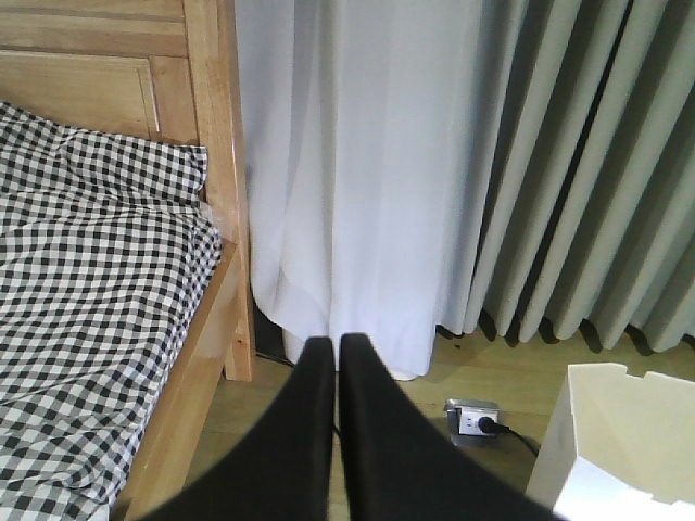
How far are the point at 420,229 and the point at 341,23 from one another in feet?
1.39

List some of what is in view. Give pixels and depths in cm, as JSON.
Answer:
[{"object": "floor outlet box", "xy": [475, 417], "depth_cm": 119.8}, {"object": "trash bin", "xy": [621, 445], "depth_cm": 79.5}]

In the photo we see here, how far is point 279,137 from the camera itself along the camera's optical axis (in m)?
1.04

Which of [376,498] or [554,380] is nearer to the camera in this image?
[376,498]

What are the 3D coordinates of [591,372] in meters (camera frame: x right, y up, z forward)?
(0.353, -0.188, 0.748)

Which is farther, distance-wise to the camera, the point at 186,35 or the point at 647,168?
the point at 647,168

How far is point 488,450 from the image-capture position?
1164mm

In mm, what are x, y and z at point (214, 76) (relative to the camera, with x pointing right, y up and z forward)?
(-195, 259, 864)

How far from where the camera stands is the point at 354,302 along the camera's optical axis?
44.72 inches

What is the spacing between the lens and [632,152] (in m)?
1.11

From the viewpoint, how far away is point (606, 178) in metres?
1.18

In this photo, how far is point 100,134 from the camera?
0.92 meters

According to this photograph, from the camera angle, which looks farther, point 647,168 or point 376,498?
point 647,168

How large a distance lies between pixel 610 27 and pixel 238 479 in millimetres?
1101

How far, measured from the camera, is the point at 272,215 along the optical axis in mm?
1089

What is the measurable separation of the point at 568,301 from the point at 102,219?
42.57 inches

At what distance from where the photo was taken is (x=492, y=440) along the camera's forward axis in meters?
1.18

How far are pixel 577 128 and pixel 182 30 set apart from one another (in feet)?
2.49
